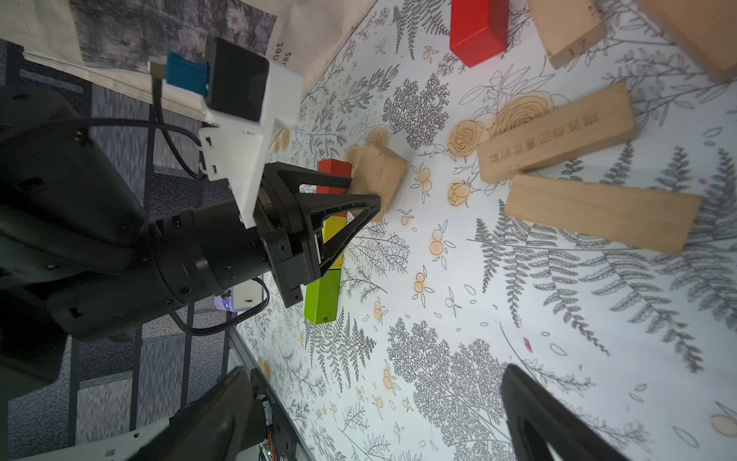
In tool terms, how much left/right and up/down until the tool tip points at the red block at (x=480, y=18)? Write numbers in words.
Right: seven centimetres and up: thirteen centimetres.

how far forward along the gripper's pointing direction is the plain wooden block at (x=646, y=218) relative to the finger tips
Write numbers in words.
Four centimetres.

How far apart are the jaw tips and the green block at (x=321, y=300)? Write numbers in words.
Twenty-two centimetres.

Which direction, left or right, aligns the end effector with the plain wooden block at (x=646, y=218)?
Right.

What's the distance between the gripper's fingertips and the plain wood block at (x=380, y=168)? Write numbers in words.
Sixteen centimetres.

